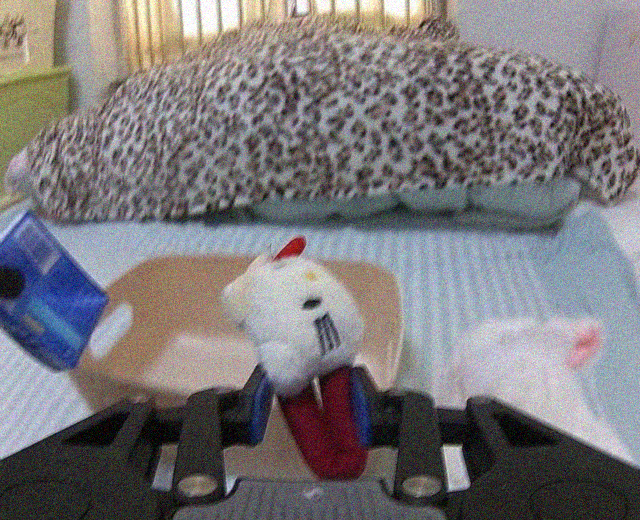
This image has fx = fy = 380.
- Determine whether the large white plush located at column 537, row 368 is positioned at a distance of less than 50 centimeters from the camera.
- Yes
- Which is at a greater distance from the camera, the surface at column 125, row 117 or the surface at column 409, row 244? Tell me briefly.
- the surface at column 125, row 117
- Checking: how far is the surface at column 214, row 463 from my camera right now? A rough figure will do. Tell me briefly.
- Around 6 centimeters.
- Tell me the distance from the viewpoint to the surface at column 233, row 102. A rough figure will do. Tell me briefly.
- It's about 67 centimeters away.
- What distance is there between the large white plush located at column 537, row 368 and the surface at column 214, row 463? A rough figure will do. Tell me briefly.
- roughly 23 centimeters
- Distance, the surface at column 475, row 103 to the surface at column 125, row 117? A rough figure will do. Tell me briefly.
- Somewhere around 75 centimeters.
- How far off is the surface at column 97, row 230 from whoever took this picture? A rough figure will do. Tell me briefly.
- Estimated at 78 centimeters.
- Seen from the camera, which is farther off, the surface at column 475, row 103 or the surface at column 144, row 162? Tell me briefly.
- I think the surface at column 144, row 162.
